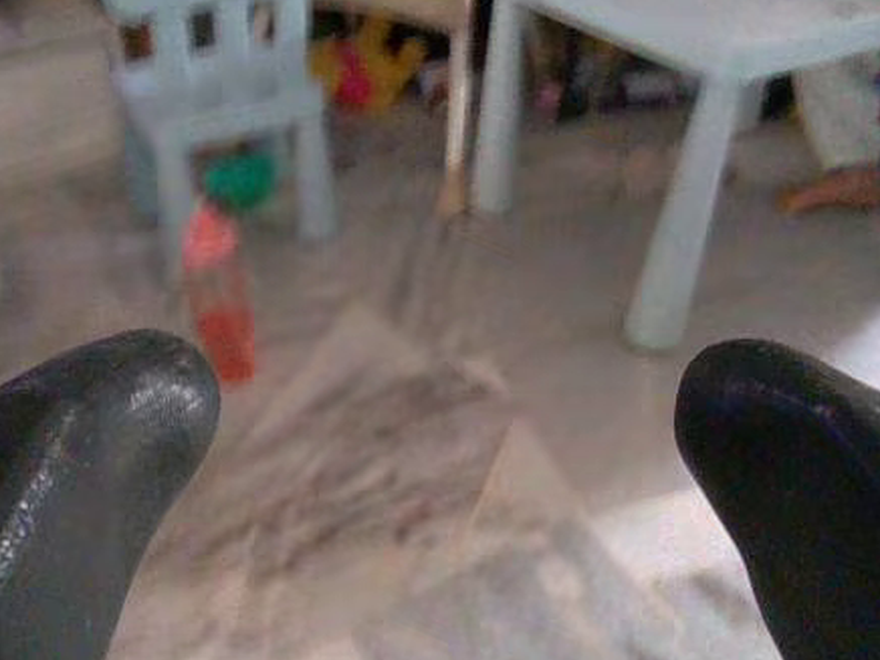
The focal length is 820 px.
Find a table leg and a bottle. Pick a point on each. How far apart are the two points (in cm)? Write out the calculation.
Table leg: pixel (663, 297), depth ≈ 118.8 cm
Bottle: pixel (214, 283), depth ≈ 108.2 cm
Difference in the image plane ≈ 62.8 cm
Depth difference = 118.8 - 108.2 = 10.6 cm
Distance = sqrt(difference in the image plane^2 + depth difference^2) = sqrt(62.8^2 + 10.6^2) = 63.7 cm
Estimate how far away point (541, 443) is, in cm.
110.1
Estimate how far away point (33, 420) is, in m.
0.069
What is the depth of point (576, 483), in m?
1.051
